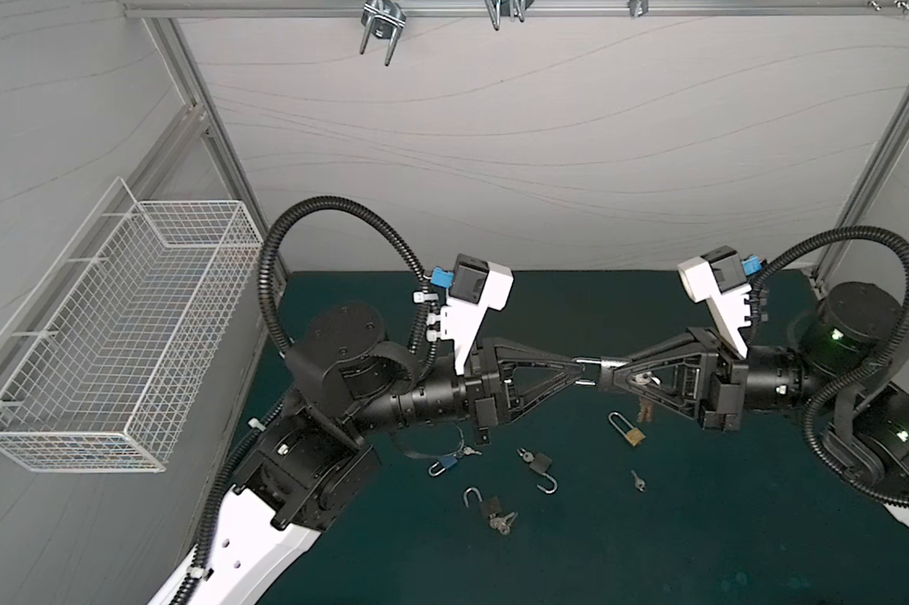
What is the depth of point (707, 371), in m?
0.479
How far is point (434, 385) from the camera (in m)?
0.474
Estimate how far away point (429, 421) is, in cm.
47.3
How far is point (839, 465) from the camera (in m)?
0.454
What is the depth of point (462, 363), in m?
0.466
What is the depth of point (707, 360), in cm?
47.7
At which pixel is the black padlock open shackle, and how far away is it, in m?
(542, 462), 0.950 m
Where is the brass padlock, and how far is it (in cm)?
(634, 436), 97.8 cm
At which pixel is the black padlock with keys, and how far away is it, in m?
(503, 521), 0.885 m
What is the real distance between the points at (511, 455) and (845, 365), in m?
0.617
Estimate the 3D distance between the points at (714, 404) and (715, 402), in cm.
0.6
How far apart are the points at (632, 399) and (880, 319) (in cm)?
20.1
